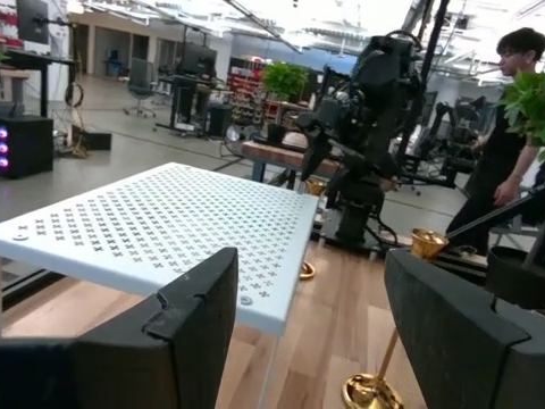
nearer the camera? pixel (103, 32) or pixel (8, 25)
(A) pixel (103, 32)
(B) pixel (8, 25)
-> (B) pixel (8, 25)
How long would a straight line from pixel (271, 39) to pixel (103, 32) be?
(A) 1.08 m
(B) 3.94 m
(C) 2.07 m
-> (C) 2.07 m
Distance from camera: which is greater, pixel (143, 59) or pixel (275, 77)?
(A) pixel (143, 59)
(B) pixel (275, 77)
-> (A) pixel (143, 59)
